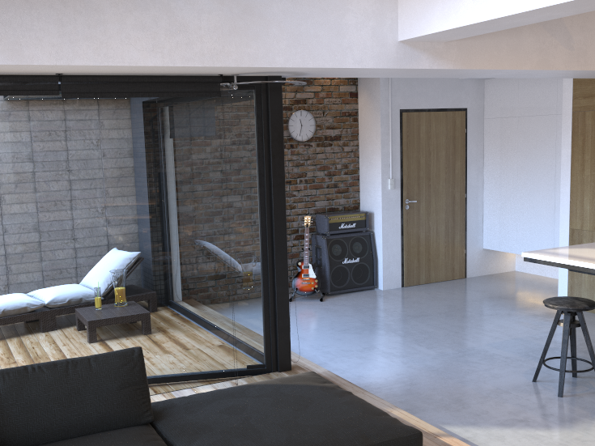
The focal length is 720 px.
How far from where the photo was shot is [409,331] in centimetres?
677

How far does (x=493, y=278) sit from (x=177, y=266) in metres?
5.43

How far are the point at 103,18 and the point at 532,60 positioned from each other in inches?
120

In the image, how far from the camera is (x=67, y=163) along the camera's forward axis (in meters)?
4.66

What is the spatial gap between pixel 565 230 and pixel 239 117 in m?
4.13

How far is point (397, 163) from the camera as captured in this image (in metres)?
8.56

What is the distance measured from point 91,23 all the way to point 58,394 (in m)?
1.92

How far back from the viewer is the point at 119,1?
3.81 meters

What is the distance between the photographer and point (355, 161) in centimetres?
883

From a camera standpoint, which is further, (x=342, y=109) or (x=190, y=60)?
(x=342, y=109)

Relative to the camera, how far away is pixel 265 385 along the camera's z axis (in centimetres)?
367

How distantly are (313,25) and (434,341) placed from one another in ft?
10.6

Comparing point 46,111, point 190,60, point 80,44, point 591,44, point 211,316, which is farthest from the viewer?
point 591,44

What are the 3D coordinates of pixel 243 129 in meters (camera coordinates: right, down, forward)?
(-0.37, -0.63, 4.86)

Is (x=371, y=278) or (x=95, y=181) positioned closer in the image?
(x=95, y=181)

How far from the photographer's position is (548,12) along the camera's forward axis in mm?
3782

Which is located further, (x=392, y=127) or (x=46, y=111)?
(x=392, y=127)

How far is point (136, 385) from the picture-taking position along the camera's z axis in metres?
3.25

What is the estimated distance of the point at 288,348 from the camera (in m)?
5.06

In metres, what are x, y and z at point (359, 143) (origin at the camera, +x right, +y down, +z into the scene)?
(0.75, -0.96, 8.83)

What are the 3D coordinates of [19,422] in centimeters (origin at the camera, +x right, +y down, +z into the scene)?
(-118, 84, 297)

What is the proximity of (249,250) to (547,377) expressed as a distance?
8.00 feet

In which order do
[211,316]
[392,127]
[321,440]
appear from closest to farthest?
[321,440] < [211,316] < [392,127]
